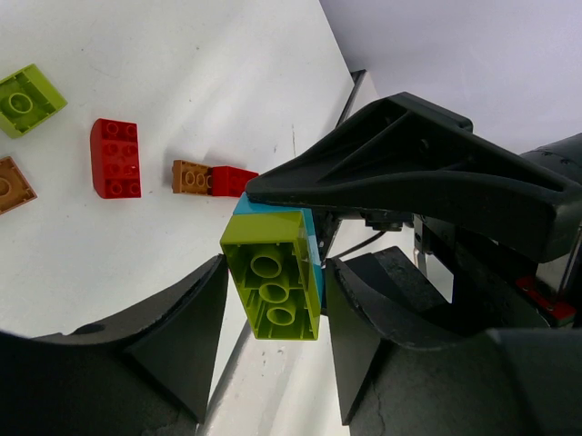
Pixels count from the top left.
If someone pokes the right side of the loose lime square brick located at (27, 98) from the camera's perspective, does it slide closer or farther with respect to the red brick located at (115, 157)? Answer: Farther
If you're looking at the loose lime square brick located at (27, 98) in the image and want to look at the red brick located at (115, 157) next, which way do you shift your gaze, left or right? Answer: Right
